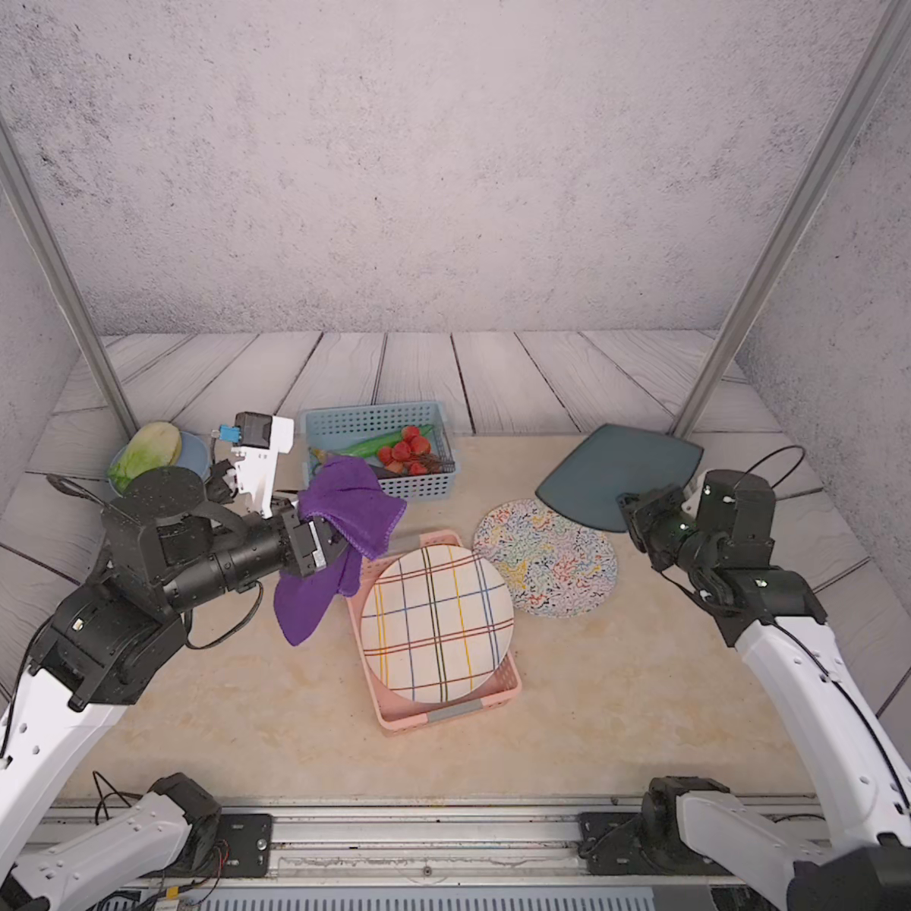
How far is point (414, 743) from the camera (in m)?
0.836
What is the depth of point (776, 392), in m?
0.977
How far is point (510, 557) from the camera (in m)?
1.035
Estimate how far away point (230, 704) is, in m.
0.875
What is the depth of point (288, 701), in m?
0.886
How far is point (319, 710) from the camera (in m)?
0.867
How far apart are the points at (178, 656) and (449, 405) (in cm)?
87.4
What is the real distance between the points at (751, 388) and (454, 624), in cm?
69.4
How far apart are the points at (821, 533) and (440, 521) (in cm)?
59.7
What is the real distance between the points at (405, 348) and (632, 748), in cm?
76.5
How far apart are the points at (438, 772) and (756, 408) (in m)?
0.823
